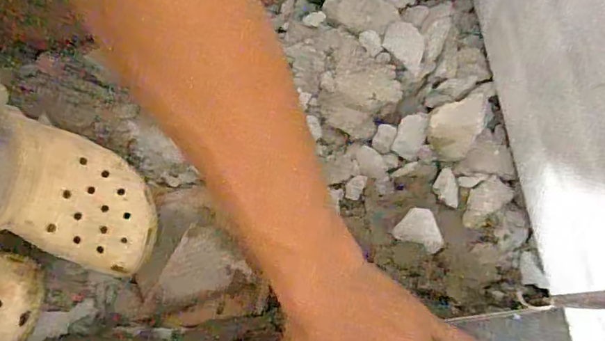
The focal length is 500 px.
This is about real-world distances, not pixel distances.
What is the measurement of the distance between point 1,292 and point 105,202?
11.0cm

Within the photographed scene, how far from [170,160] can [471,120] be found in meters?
0.312

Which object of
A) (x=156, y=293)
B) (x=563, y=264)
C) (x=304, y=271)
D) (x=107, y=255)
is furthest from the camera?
(x=156, y=293)

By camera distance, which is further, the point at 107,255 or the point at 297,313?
the point at 107,255

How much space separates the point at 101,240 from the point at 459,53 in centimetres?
39.8

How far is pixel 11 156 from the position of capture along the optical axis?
17.57 inches

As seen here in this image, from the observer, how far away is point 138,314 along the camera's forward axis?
1.632ft

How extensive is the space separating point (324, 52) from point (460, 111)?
14.5cm

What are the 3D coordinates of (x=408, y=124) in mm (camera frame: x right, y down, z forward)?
(105, -46, 492)

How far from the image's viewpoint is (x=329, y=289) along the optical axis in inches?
11.30

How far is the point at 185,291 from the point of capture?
1.650ft

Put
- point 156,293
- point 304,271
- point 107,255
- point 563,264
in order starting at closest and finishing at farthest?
point 304,271 < point 563,264 < point 107,255 < point 156,293

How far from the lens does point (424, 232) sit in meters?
0.457

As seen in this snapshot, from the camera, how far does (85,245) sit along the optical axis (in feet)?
1.484

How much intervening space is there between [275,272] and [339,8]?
0.312 metres

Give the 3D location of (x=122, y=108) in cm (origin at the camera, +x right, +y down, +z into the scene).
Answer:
(-18.6, -6.4, 51.4)

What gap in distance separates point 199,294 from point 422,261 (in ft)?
0.731

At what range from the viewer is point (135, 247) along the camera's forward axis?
45.8cm

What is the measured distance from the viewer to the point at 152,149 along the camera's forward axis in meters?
0.531

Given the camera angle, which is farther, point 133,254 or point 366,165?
point 366,165

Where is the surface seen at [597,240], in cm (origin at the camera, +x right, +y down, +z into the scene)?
(22.3, 5.3, 37.5)

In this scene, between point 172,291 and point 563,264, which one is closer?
point 563,264

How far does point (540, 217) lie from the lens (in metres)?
0.422
